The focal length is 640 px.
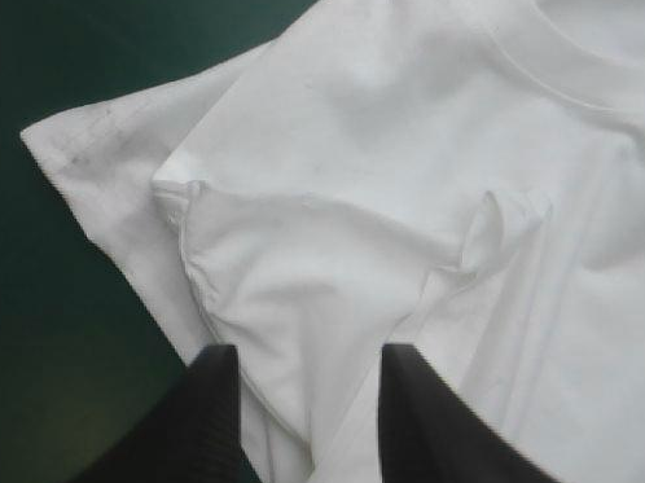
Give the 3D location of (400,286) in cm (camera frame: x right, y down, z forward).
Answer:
(3.0, 1.7, 24.5)

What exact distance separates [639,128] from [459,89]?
0.232 feet

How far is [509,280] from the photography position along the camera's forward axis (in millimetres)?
248

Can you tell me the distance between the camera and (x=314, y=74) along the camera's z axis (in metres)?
0.242

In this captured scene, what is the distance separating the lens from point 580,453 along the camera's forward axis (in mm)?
253

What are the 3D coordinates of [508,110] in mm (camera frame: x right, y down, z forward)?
(72, -51, 251)

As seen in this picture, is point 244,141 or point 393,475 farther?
point 244,141

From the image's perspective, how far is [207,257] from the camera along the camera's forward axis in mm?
236

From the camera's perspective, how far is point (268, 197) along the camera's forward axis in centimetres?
24.1

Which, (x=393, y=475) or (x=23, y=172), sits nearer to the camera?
(x=393, y=475)

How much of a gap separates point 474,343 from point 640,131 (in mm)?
104

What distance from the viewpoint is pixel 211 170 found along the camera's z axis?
0.245 meters

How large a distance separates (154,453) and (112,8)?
219 millimetres

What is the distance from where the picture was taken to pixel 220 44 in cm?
25.2

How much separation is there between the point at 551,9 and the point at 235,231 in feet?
0.483

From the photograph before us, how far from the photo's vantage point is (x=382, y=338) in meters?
0.244

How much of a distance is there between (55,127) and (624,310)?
23.3 centimetres

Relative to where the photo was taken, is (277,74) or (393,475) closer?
(393,475)

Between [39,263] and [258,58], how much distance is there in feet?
0.388

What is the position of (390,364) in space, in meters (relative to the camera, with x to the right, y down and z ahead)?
(0.011, 0.020, 0.107)

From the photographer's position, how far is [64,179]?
248mm
